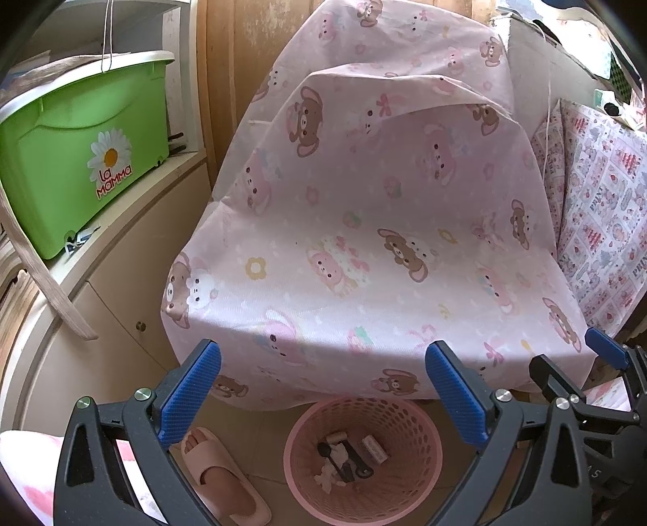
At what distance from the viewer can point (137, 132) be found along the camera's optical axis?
330mm

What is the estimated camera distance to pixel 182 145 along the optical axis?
48.8 centimetres

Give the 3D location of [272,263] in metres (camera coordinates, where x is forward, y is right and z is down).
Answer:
(0.269, -0.054, -0.007)

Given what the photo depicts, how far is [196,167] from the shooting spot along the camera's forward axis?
518 millimetres

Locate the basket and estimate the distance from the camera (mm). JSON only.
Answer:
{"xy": [421, 437], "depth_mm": 330}

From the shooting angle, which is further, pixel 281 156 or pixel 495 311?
pixel 281 156

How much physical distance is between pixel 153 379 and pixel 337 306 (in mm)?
490

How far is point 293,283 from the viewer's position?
9.83 inches

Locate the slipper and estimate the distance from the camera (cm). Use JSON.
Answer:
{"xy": [208, 456], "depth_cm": 36.4}

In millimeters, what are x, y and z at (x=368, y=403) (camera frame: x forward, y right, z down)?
(384, 82, 232)

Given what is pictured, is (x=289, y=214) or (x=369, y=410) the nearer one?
(x=289, y=214)

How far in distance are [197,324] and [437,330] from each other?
228 millimetres

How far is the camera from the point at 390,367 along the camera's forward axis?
0.205 metres

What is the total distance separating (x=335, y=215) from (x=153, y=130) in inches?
17.44

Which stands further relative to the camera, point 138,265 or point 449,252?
point 138,265

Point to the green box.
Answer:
(77,162)

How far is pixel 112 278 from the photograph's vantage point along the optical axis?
0.309 metres

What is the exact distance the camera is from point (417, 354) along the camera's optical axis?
0.642ft

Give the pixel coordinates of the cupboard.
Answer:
(101, 324)

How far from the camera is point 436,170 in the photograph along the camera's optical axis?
0.948 ft

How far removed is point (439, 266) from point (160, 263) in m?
0.512
